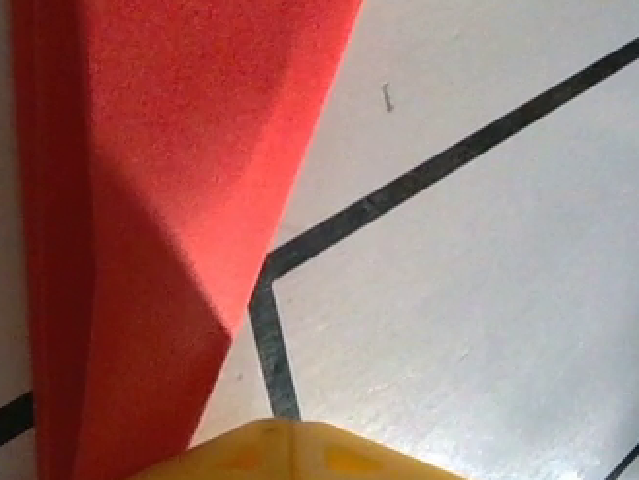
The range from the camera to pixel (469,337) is 0.13 metres.
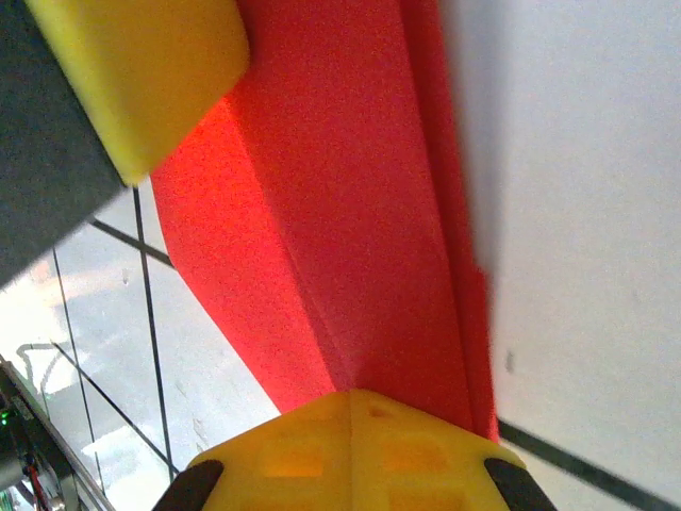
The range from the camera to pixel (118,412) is 0.21 metres.
